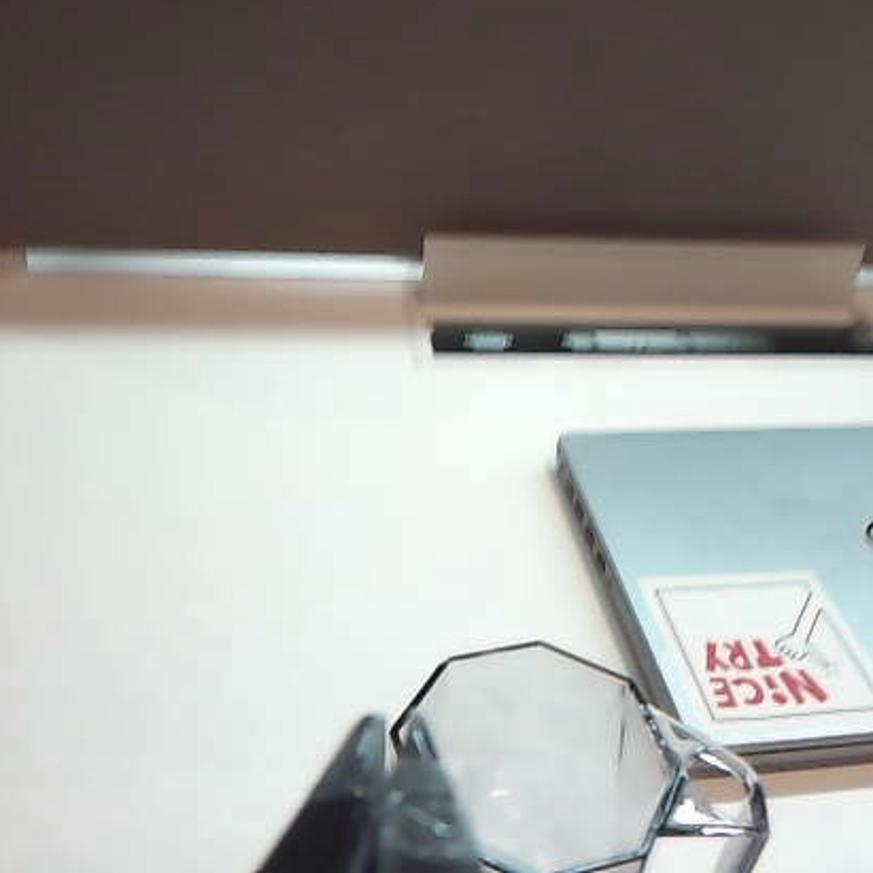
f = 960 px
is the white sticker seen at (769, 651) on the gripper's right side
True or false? true
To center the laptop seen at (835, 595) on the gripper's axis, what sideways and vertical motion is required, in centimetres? The gripper should go 17.2cm to the right and 23.9cm down.
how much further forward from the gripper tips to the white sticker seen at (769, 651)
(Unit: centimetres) Still 24.8cm.
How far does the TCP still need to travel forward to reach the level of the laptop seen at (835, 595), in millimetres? 287mm from the fingertips.
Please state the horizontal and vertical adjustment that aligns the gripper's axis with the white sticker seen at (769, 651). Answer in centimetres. You'd move 13.1cm to the right and 23.6cm down.
